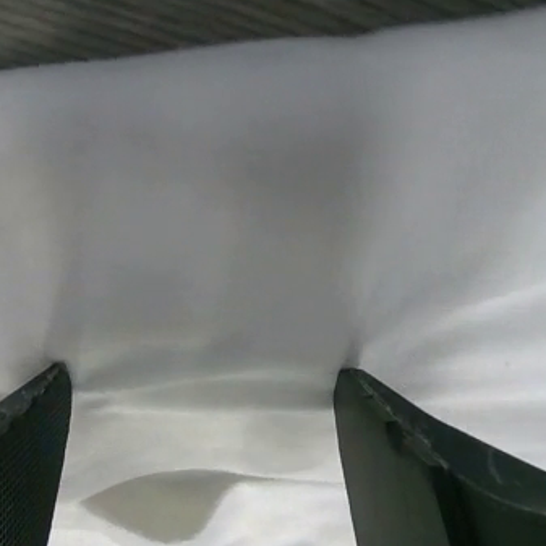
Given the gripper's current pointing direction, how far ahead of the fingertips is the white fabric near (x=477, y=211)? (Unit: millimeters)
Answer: Around 10 mm
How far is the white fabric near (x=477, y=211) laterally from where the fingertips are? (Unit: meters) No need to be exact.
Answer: 0.05 m to the right
